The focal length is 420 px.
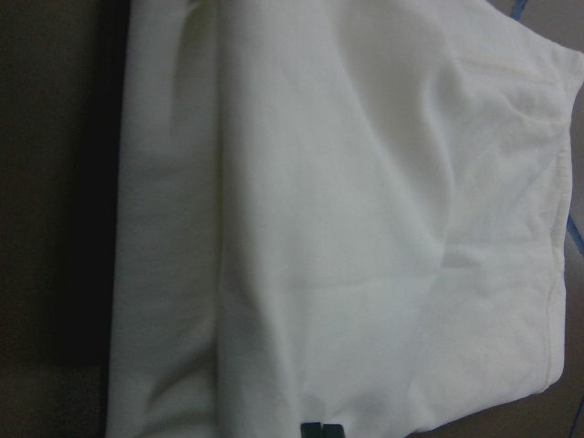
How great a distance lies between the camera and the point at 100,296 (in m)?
0.14

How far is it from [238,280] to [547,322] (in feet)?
0.93

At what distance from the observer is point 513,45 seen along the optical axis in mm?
257

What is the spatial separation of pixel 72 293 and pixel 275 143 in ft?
0.27

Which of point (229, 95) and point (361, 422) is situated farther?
point (361, 422)

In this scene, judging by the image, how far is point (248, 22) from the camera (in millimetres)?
136

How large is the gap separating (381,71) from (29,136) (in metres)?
0.14

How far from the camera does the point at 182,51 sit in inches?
5.44

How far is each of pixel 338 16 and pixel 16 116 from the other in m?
0.12

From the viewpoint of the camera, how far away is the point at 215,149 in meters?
0.14

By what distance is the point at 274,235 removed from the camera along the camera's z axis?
0.14 m

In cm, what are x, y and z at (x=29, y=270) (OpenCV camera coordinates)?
(-8.0, 1.5, 12.8)

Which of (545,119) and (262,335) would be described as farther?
(545,119)

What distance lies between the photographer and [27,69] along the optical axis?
120 mm

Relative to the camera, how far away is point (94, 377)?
14.4cm

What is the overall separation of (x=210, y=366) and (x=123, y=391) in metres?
0.03

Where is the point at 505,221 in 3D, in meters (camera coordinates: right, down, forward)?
(0.139, 0.000, 0.278)

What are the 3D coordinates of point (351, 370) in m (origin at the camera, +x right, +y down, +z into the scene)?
(0.025, 0.062, 0.176)

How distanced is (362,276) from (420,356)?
0.11 meters

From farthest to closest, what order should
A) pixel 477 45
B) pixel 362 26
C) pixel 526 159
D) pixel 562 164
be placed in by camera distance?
pixel 562 164 → pixel 526 159 → pixel 477 45 → pixel 362 26

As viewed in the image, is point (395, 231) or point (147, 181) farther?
point (395, 231)

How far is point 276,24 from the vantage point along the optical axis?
5.57 inches

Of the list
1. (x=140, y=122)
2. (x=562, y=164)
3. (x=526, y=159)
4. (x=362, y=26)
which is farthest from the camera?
(x=562, y=164)
